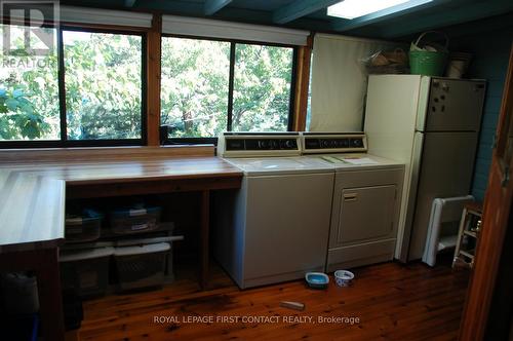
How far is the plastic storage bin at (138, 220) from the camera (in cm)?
263.1
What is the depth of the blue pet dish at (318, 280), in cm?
291.0
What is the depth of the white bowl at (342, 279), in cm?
295.8
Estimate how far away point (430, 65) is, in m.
3.215
